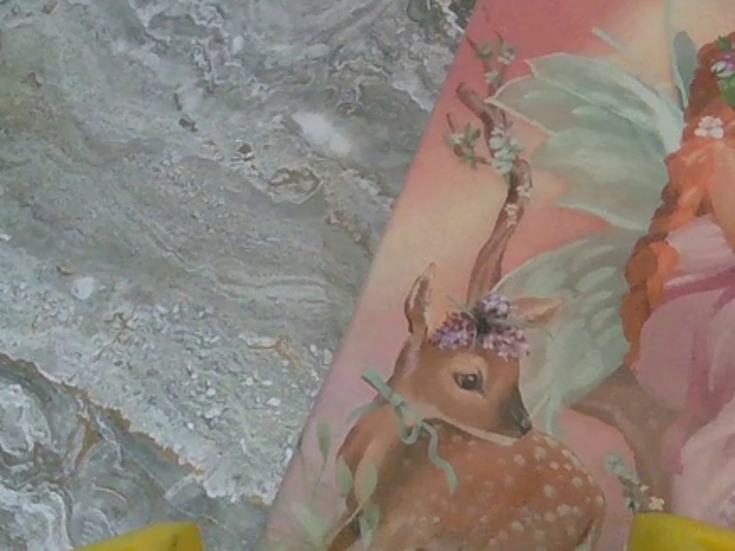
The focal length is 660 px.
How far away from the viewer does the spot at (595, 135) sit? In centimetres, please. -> 14.0 cm
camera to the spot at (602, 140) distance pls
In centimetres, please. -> 13.9 cm
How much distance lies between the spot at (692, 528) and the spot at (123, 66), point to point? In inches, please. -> 12.3 in
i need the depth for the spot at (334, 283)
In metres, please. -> 0.241 m
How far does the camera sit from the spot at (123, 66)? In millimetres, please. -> 319 mm
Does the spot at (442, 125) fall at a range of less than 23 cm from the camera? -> yes
